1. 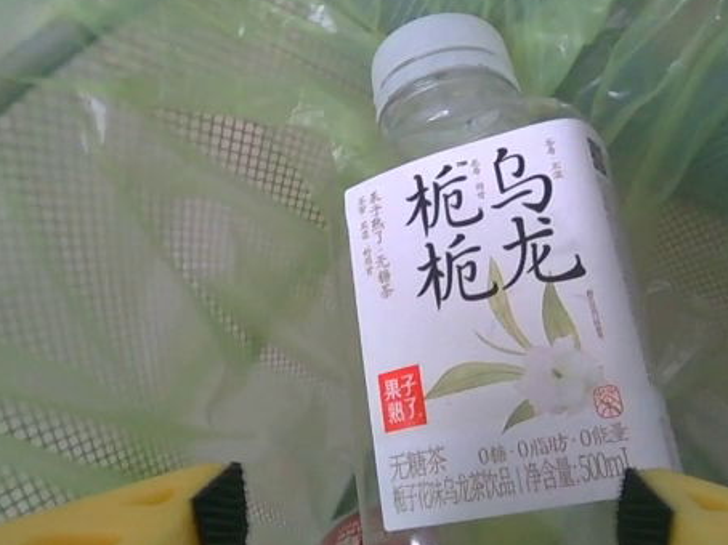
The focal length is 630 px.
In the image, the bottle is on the right.
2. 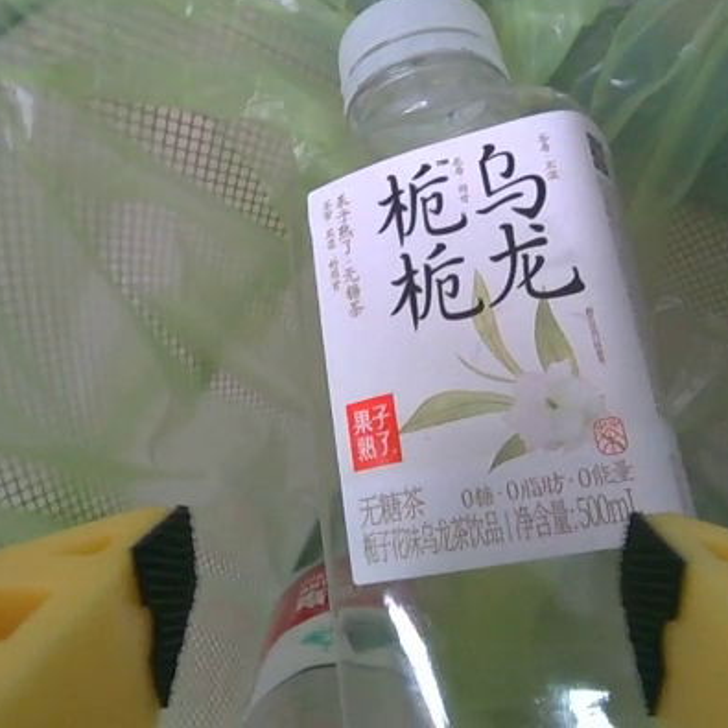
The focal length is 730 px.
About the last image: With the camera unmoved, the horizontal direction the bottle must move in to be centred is left.
